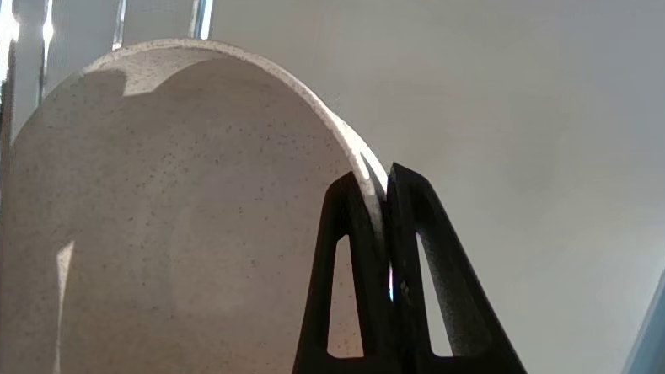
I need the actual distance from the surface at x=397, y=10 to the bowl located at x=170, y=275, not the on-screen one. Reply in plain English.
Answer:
From the surface at x=397, y=10 to the bowl located at x=170, y=275 it is 16.8 cm.
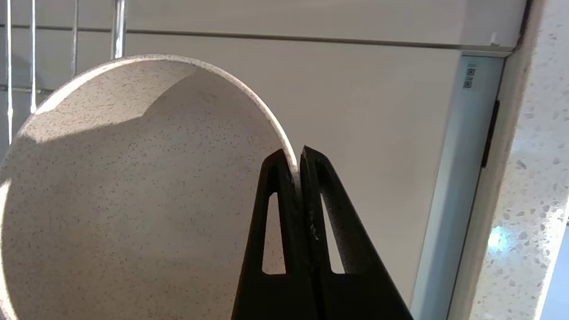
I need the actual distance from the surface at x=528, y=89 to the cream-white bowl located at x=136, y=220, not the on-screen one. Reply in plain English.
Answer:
From the surface at x=528, y=89 to the cream-white bowl located at x=136, y=220 it is 24.4 cm.
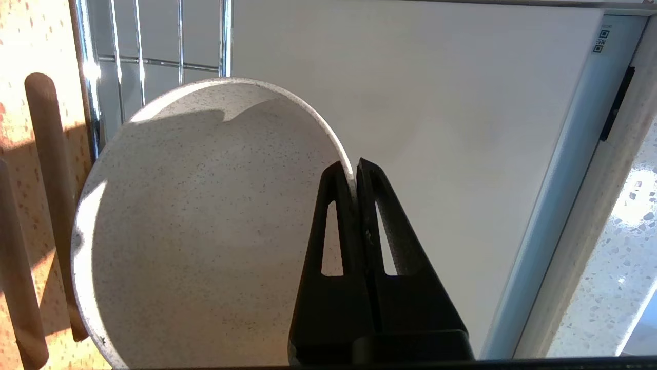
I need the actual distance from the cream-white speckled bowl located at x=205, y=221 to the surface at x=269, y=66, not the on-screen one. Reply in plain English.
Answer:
From the cream-white speckled bowl located at x=205, y=221 to the surface at x=269, y=66 it is 16.7 cm.
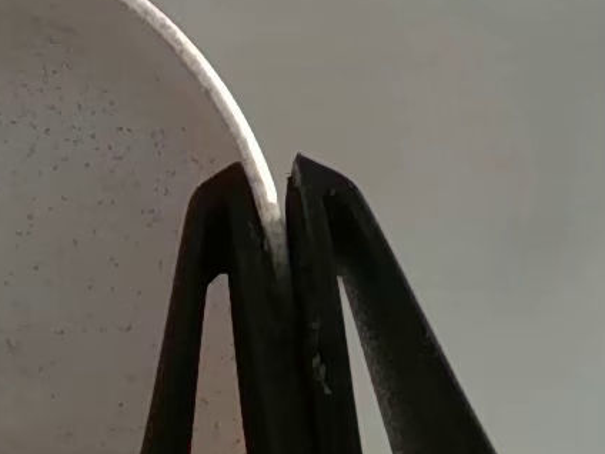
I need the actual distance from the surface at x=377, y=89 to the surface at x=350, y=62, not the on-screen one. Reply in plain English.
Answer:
From the surface at x=377, y=89 to the surface at x=350, y=62 it is 1.2 cm.
